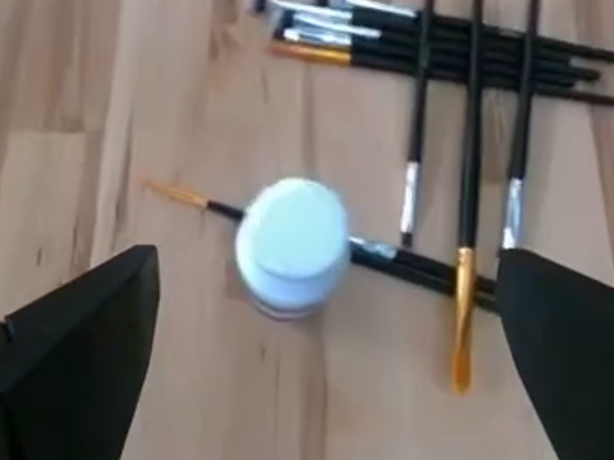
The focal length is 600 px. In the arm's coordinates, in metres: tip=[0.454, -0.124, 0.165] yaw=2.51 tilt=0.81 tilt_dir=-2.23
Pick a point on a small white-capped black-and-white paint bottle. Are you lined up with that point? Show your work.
Small white-capped black-and-white paint bottle: pixel (292, 243)
Where the gripper would land if it went straight down: (290, 388)
Offset right in the picture ~ -0.005 m
Offset up in the picture ~ 0.022 m
Picture right, in the arm's axes = (cos(yaw), sin(yaw)) = (cos(2.51), sin(2.51)) = (-0.807, 0.590)
Picture up, in the arm's axes = (-sin(yaw), cos(yaw)) = (-0.590, -0.807)
Move = offset right * picture right + offset up * picture up = -0.005 * (-0.807, 0.590) + 0.022 * (-0.590, -0.807) = (-0.009, -0.021) m
Goal = tip + move = (0.454, -0.124) + (-0.009, -0.021) = (0.445, -0.145) m
Distance to move = sqrt((-0.009)**2 + (-0.021)**2) = 0.023 m
Lined up (within 0.02 m)? 0.023 >= 0.02, so no
